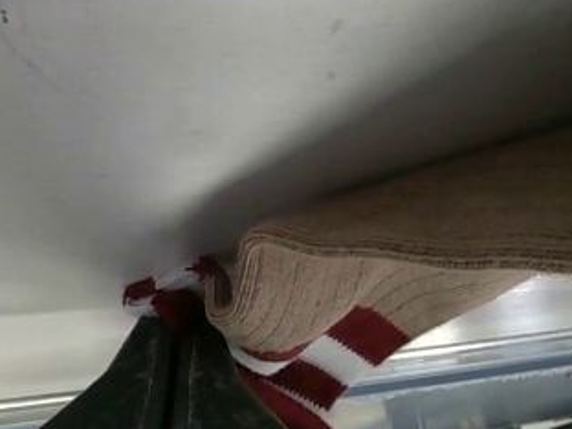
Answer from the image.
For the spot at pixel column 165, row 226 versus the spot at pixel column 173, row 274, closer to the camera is the spot at pixel column 165, row 226.
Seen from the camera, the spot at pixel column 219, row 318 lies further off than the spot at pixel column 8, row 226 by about 0.9 in.
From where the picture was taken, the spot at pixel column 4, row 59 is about 2.7 in away.
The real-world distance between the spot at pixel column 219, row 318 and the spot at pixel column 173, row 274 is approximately 0.6 in.
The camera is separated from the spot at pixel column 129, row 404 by 3.6 in.
